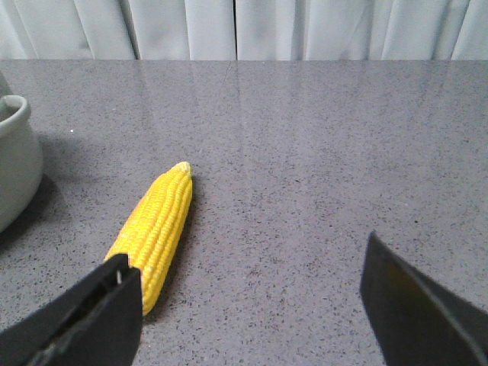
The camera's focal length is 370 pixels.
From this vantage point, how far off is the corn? 30.9 cm
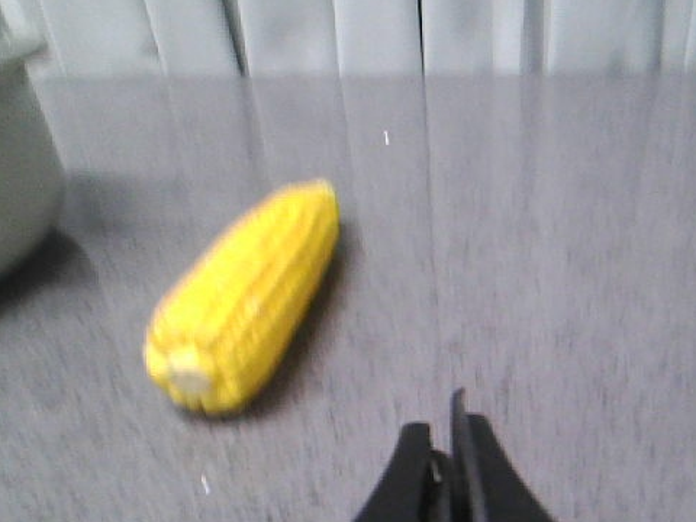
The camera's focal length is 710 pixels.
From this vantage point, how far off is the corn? 27.6 cm
